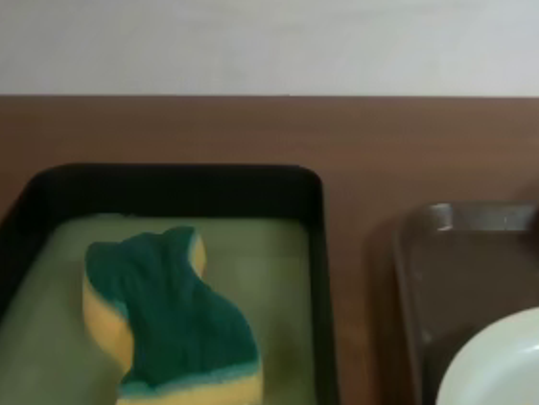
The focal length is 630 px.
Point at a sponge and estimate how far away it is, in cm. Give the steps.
Location: (169, 329)
Opposite edges: (99, 345), (236, 309)
Apparent span = sqrt((236 - 99)^2 + (345 - 309)^2) = 142 px
Actual span ≈ 7.3 cm
Depth = focal length * actual span / apparent span = 630 * 7.3 / 142 = 32.4 cm
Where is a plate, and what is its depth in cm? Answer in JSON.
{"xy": [532, 367], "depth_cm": 32.0}
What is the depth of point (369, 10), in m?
0.589
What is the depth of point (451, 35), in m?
0.603
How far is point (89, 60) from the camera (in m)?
0.610
